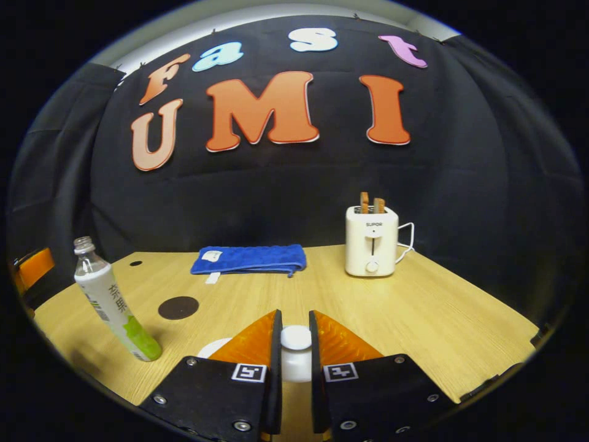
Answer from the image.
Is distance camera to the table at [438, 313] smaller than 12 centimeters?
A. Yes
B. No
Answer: B. No
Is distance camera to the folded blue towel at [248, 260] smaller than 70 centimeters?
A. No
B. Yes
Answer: B. Yes
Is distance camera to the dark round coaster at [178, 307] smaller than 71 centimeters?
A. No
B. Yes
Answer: B. Yes
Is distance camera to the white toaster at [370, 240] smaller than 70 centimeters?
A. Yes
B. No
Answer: A. Yes
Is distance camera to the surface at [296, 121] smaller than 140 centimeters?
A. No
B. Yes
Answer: B. Yes
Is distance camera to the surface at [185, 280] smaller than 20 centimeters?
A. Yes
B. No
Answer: B. No
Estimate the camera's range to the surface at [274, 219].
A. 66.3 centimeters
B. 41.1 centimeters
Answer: A. 66.3 centimeters
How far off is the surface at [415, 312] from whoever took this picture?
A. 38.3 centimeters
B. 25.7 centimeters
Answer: B. 25.7 centimeters
